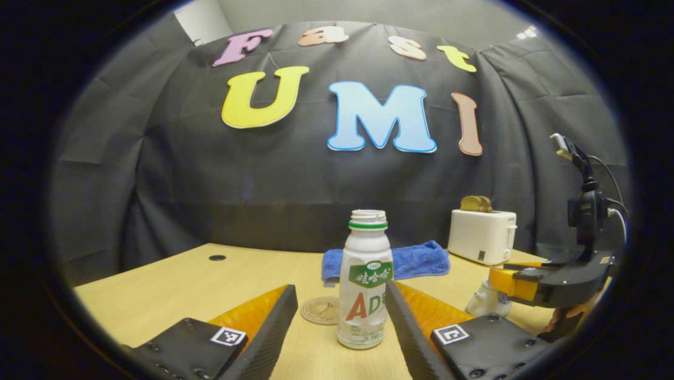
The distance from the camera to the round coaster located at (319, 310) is 0.282 meters.
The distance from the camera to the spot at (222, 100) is 0.631 meters.
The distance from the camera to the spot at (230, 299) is 0.290 meters.
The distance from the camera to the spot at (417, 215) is 0.632 meters.
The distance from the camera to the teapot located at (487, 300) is 0.177 meters.
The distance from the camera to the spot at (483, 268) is 0.390 meters.
